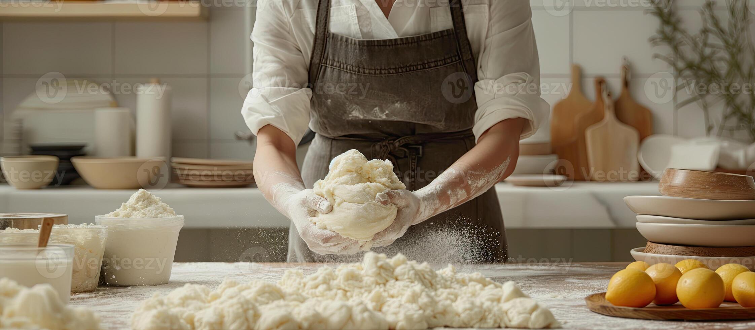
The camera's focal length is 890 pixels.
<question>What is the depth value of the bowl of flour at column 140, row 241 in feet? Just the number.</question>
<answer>5.0</answer>
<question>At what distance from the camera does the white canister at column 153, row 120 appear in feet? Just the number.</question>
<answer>8.8</answer>
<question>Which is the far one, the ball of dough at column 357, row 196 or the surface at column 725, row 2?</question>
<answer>surface at column 725, row 2</answer>
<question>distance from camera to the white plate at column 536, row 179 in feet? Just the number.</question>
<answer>8.2</answer>
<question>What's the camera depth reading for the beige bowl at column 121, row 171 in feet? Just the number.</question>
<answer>8.1</answer>
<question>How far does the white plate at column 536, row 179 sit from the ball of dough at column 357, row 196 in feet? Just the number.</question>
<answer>3.6</answer>
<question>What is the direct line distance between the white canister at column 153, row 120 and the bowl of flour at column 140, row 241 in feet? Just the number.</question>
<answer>4.0</answer>
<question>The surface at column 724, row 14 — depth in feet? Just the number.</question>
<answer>9.3</answer>
